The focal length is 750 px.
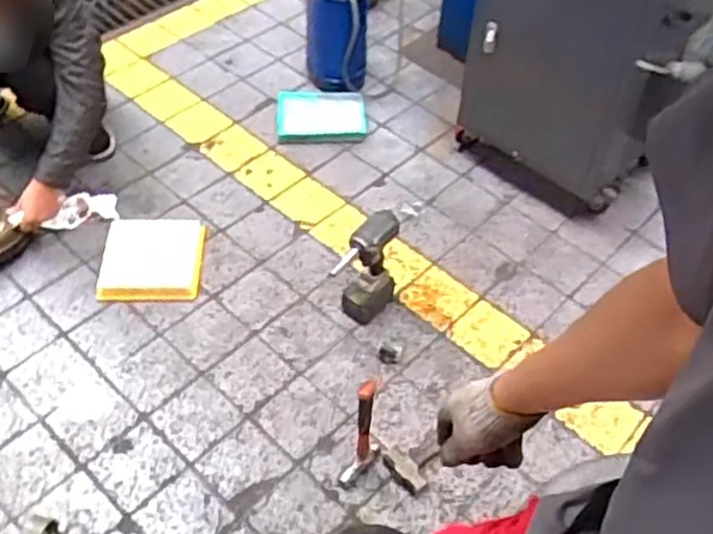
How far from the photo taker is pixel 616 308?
1.901ft

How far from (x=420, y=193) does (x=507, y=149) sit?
0.865ft

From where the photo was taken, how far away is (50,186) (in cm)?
181.1

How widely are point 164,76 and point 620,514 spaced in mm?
2191

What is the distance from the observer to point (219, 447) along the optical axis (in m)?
1.569

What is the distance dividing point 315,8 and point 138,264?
845mm

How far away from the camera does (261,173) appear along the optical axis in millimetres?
2113

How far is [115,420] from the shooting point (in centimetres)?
161.0

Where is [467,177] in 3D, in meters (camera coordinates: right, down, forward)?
(0.313, -0.251, 2.109)

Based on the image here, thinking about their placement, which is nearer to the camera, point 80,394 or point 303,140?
point 80,394

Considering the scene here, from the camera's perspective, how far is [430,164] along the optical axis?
7.073 ft

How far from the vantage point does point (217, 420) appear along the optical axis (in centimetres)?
160.8

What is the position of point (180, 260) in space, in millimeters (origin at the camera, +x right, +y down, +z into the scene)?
(-432, -16, 1858)

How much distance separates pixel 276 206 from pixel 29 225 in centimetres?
61.0

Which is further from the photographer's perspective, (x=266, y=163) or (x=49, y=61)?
(x=266, y=163)

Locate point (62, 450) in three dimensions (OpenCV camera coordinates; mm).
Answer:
(-601, 377, 1554)

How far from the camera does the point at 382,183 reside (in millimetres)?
2085

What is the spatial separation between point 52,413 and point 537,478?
3.377ft

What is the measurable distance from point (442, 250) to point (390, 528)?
2.434 ft

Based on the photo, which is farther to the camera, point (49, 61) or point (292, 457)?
point (49, 61)

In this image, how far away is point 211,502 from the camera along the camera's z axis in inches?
59.01

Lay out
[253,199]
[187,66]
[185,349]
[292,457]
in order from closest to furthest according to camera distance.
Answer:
[292,457] → [185,349] → [253,199] → [187,66]

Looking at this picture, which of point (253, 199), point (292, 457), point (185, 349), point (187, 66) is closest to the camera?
point (292, 457)
